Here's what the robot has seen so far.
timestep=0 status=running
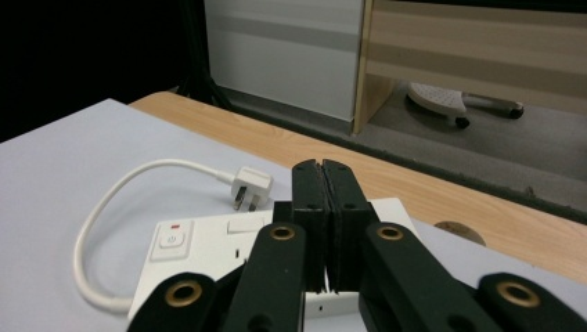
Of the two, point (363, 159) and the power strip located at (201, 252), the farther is point (363, 159).
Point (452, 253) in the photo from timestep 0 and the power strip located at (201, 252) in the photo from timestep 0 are 20.4 centimeters apart.
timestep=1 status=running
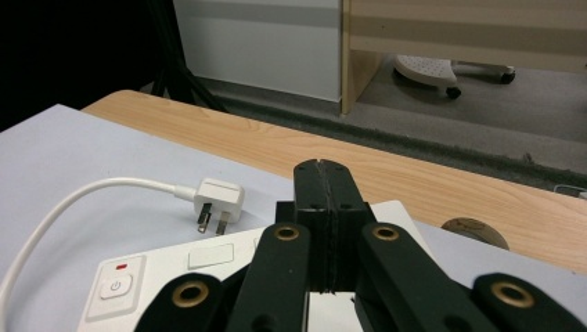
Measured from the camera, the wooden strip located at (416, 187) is 28.7 centimeters away.
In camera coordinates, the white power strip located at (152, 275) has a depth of 18.9 centimeters.
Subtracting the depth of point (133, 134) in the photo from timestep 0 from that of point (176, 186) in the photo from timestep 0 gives -8.8 centimeters.
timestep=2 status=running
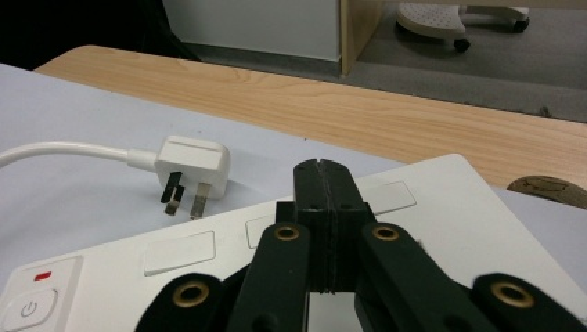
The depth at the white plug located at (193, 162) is 15.0 centimeters.
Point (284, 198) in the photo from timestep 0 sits 30.8 centimeters from the camera.
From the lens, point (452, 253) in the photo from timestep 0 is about 25.0 centimeters away.
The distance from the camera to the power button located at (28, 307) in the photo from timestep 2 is 11.8 centimeters.
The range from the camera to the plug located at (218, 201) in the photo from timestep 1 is 22.3 centimeters.
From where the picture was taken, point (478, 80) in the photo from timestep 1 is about 161.6 centimeters away.
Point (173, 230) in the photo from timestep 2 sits 13.4 centimeters from the camera.
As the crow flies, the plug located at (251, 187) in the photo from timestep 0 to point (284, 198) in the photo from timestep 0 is 4.3 centimeters.
